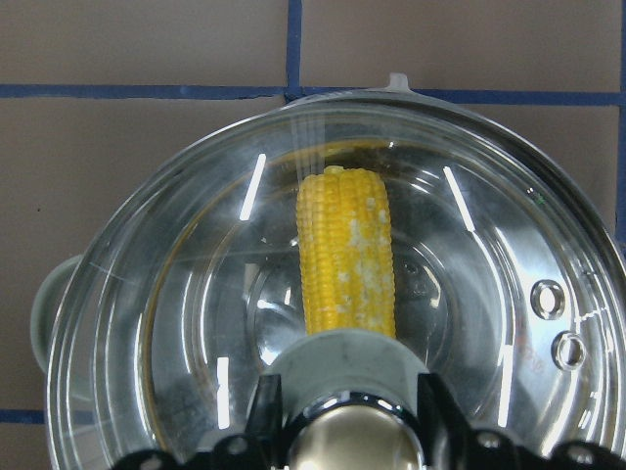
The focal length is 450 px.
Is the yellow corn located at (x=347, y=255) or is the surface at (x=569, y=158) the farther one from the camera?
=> The surface at (x=569, y=158).
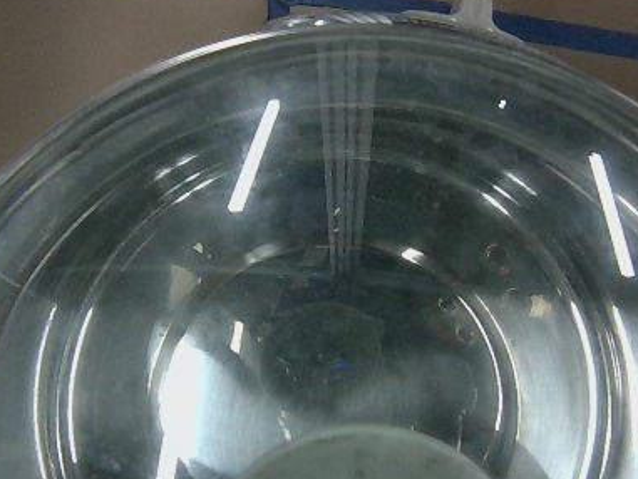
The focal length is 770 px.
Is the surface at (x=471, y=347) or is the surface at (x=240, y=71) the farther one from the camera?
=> The surface at (x=471, y=347).
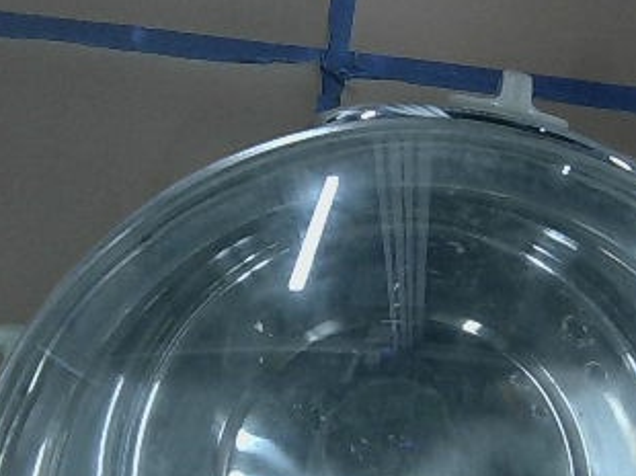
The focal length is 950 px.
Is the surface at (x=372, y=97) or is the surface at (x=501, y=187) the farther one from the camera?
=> The surface at (x=372, y=97).
